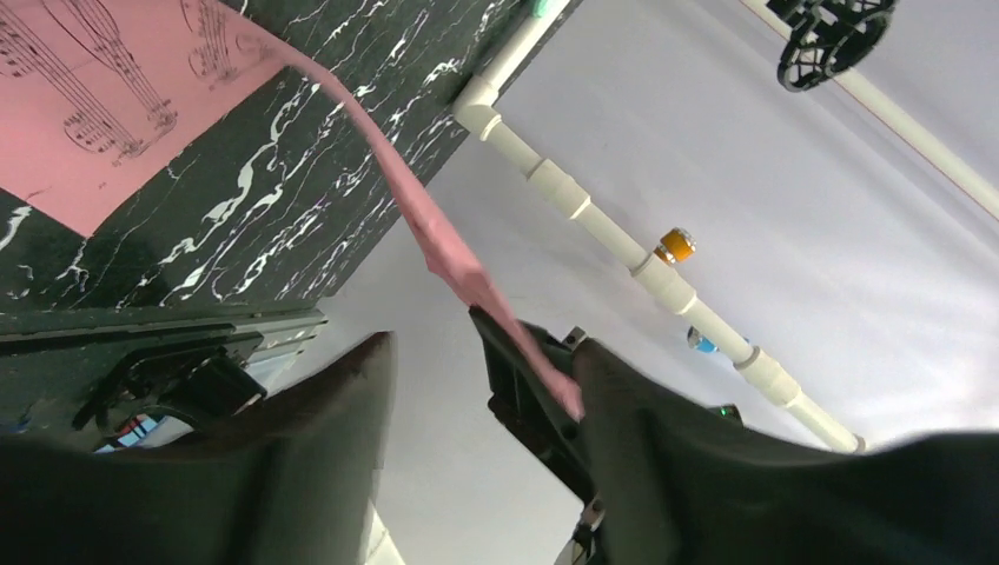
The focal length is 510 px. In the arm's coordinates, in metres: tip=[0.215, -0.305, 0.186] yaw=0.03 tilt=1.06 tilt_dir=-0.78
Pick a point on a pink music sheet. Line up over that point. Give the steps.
Pink music sheet: pixel (126, 71)
Where the gripper would land: above the picture
Gap right in the picture ≈ -0.008 m
Gap up in the picture ≈ -0.044 m
Picture right, in the arm's axes = (cos(yaw), sin(yaw)) = (cos(0.03), sin(0.03)) = (1.000, 0.030)
Picture up, in the arm's axes = (-sin(yaw), cos(yaw)) = (-0.030, 1.000)
Move = gap right * picture right + gap up * picture up = -0.008 * (1.000, 0.030) + (-0.044) * (-0.030, 1.000) = (-0.007, -0.044) m
New position = tip + move = (0.215, -0.305) + (-0.007, -0.044) = (0.208, -0.349) m
Distance to move = sqrt((-0.007)^2 + (-0.044)^2) = 0.045 m
Lined up before moving (within 0.02 m)? 0.045 >= 0.02, so no
